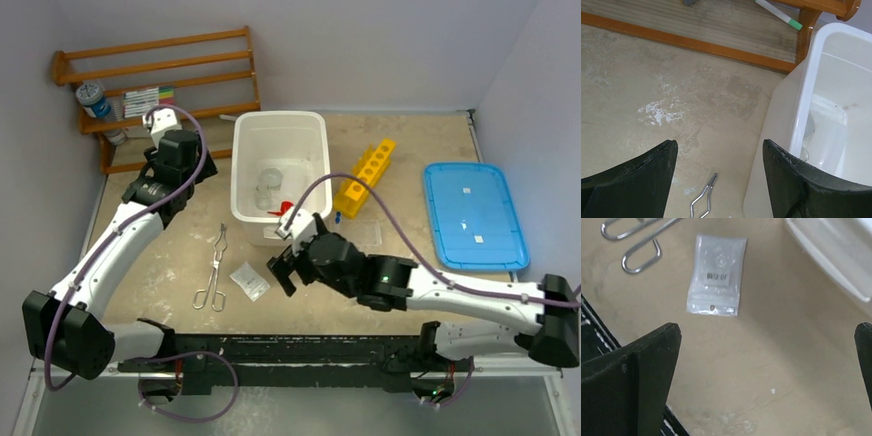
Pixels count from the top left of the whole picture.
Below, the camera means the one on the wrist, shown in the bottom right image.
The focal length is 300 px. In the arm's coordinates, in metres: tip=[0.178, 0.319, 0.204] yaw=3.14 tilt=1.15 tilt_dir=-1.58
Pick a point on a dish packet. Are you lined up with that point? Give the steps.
Dish packet: pixel (715, 274)
Going straight down, the gripper lands at: (767, 353)
Offset right in the picture: about -0.060 m
Offset up in the picture: about 0.089 m
Picture right, in the arm's axes = (cos(yaw), sin(yaw)) = (cos(3.14), sin(3.14)) = (-1.000, 0.002)
Picture up, in the arm's axes = (-sin(yaw), cos(yaw)) = (-0.002, -1.000)
Move = offset right * picture right + offset up * picture up = -0.060 * (-1.000, 0.002) + 0.089 * (-0.002, -1.000) = (0.060, -0.089) m
Target = tip + move = (0.178, 0.319) + (0.060, -0.089) = (0.238, 0.230) m
Length of the move = sqrt(0.060^2 + (-0.089)^2) = 0.107 m
Lined up (within 0.02 m)? 0.107 >= 0.02, so no
